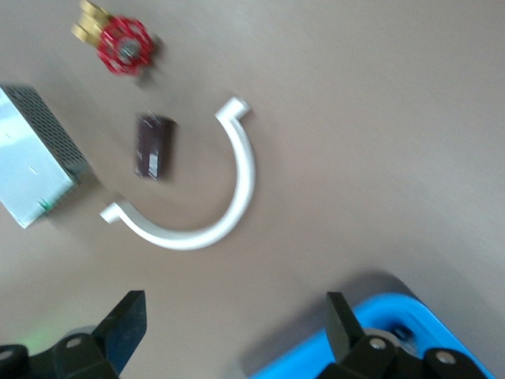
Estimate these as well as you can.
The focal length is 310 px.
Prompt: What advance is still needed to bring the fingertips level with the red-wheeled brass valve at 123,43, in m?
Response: roughly 0.12m

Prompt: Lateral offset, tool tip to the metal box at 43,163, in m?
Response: left: 0.21m

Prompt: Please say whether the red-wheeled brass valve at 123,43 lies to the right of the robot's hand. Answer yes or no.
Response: no

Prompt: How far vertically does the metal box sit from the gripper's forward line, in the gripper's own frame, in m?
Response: up: 0.08m

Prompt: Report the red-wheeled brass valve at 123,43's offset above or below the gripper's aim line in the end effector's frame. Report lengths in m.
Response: up: 0.18m

